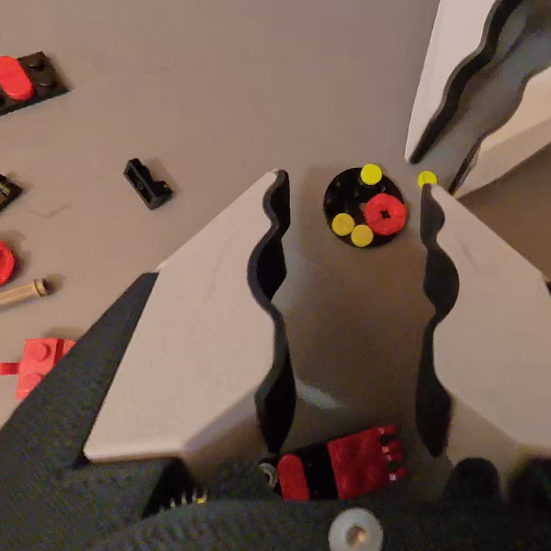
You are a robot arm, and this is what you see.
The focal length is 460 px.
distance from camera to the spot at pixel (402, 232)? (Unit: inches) 6.8 inches, roughly.
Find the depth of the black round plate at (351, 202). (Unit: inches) I'd estimate 6.6 inches.
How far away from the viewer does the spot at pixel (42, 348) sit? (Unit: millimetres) It's about 147 millimetres away.
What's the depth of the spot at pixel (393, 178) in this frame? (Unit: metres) Looks like 0.176 metres.
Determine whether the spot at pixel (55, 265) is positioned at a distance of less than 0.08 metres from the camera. no
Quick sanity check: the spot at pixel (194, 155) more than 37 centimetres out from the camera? no
